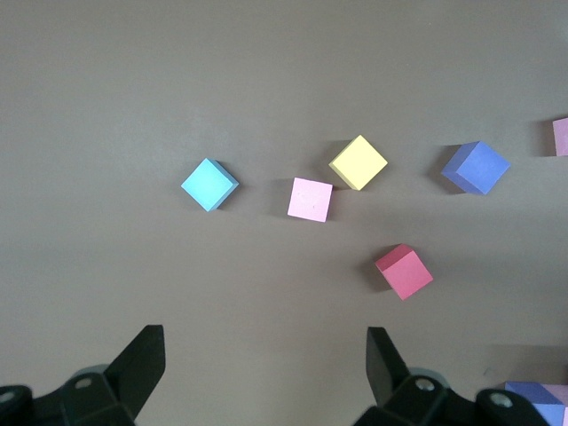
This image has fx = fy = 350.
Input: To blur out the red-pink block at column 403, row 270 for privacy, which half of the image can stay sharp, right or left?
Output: left
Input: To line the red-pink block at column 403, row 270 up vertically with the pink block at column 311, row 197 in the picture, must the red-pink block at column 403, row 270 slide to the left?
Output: yes
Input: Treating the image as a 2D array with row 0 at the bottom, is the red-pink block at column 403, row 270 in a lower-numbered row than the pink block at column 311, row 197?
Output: yes
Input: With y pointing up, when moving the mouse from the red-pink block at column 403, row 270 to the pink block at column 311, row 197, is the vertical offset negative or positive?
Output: positive
